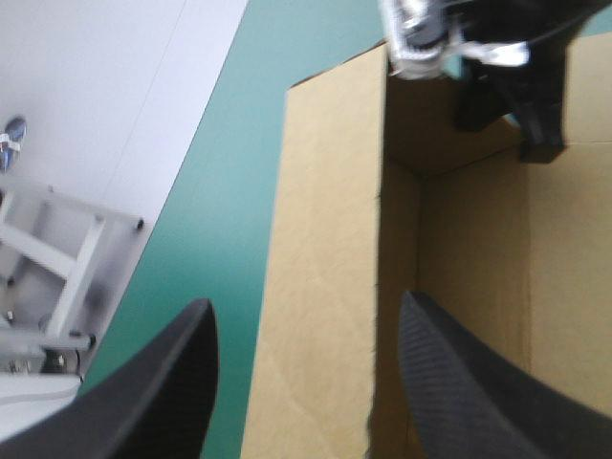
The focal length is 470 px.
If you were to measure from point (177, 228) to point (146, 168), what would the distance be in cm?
132.0

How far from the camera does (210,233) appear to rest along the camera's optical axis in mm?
615

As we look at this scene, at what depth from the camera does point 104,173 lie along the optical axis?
6.764 feet

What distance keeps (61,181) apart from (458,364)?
8.147 ft

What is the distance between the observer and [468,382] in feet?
0.25

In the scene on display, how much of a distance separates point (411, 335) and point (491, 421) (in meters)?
0.04

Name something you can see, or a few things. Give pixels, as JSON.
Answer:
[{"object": "back wall", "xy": [324, 239]}]

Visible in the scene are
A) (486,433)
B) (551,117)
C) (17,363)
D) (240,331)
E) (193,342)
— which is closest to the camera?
(486,433)

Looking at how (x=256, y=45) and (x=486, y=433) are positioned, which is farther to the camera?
(x=256, y=45)

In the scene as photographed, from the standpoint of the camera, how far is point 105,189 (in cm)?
202.1

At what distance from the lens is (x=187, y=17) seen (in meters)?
2.05

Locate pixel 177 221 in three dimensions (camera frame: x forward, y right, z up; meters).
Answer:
(0.662, -0.175, -0.022)

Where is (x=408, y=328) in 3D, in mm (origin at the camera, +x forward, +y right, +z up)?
(108, 24, -28)

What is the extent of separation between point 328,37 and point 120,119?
5.782 ft

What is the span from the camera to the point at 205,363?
10.6 cm

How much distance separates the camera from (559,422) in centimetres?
6.5

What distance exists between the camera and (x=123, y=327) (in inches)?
25.85

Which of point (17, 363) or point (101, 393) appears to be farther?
point (17, 363)
